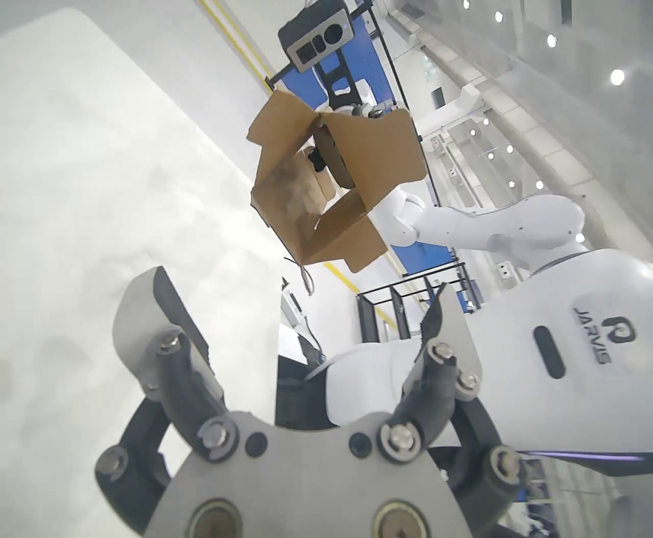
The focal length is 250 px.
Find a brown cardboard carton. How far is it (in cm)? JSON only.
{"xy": [370, 156], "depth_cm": 14.7}
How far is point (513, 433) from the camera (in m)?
0.323
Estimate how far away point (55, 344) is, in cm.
23.1
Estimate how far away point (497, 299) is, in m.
0.405
